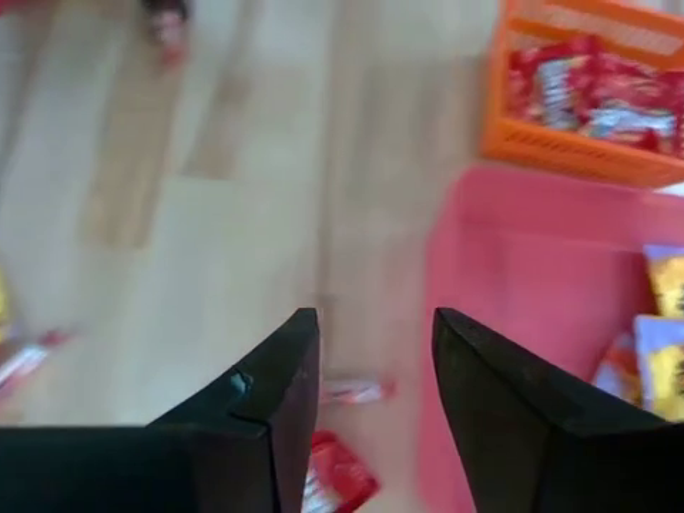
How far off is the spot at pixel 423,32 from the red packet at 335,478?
Between the red packet at 335,478 and the spot at pixel 423,32, the distance is 302mm.
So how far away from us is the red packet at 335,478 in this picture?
In this image, the depth of the red packet at 335,478 is roughly 233mm.
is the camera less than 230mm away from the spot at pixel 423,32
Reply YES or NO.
NO.
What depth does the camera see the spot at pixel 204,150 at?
The spot at pixel 204,150 is at a depth of 289mm.
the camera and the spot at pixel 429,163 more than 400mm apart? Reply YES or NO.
NO.
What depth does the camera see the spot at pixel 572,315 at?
Relative to the camera, the spot at pixel 572,315 sits at a depth of 293mm.
